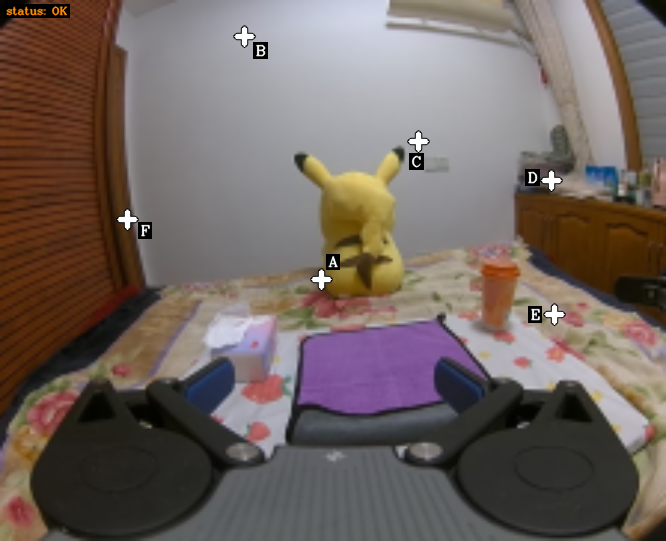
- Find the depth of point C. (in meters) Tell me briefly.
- Measured from the camera, point C is 1.72 meters away.
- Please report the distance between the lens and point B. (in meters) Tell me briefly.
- In camera coordinates, point B has a depth of 1.41 meters.
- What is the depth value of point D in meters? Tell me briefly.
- Point D has a depth from the camera of 1.47 meters.
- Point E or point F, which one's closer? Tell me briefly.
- Of point F and point E, nearest the camera position is point E.
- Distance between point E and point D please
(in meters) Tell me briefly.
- The segment joining point E and point D has a length of 1.35 meters.
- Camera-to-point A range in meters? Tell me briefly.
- From where the picture was taken, point A is about 1.03 meters away.
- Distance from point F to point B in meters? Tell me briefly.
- As the crow flies, point B to point F is 1.39 meters.
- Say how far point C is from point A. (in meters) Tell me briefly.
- Point C and point A sit about 1.24 meters from each other.
